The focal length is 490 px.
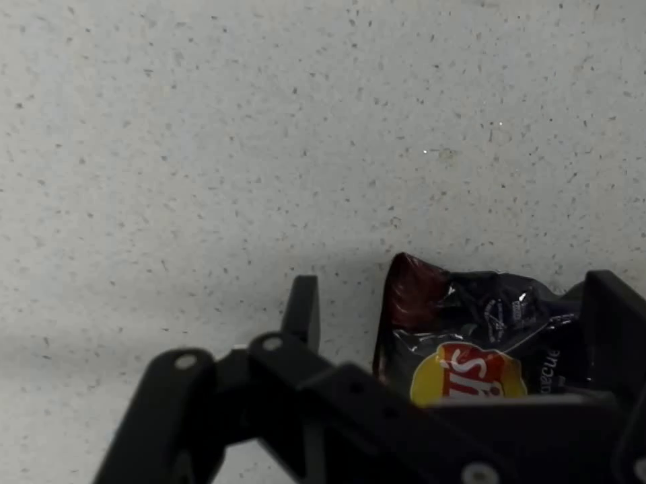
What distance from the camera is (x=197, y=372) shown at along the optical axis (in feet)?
0.349

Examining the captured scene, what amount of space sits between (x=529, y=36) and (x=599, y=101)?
5.0 centimetres

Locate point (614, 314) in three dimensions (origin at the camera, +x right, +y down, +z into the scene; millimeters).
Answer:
(82, 20, 134)

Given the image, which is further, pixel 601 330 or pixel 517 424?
pixel 601 330

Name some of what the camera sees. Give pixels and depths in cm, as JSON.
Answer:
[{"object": "packet", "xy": [494, 316], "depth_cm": 24.4}]

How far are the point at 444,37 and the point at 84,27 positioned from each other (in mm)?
159

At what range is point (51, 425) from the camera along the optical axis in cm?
26.6

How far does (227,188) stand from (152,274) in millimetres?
57

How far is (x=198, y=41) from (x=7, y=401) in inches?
7.97

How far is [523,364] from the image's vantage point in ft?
0.786

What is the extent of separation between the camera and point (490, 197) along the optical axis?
0.249m

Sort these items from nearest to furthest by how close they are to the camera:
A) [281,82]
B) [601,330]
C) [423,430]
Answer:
[423,430] → [601,330] → [281,82]

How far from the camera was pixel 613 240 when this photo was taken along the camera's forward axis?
260mm

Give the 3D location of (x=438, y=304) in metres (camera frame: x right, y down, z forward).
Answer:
(0.059, 0.032, 0.247)

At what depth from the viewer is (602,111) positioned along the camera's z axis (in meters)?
0.241

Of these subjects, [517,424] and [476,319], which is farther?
[476,319]

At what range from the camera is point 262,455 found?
27.7 cm

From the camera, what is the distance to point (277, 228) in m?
0.247
